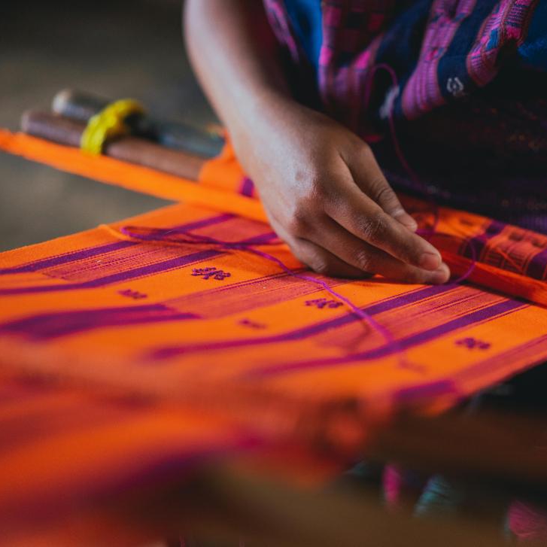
Operator: i need the depth for the spot at pixel x=431, y=84
No need to be exact.
Robot: 71 centimeters
Operator: Guess how far the spot at pixel x=159, y=372 is from the lens. No need to be exact.
Robot: 54 centimeters
Operator: How much farther from the viewer is the polished wooden rod seen at x=140, y=124 than the spot at pixel x=157, y=420? No need to be exact.
Robot: 38 centimeters
Operator: Which is closer to the camera if you compare the spot at pixel x=323, y=247 and the yellow rope tie seen at x=108, y=125?
Robot: The spot at pixel x=323, y=247
Operator: Next, the distance between the yellow rope tie seen at x=108, y=125 and the polished wooden rod seen at x=140, y=124. No need to be exact.
Robot: 4 centimeters
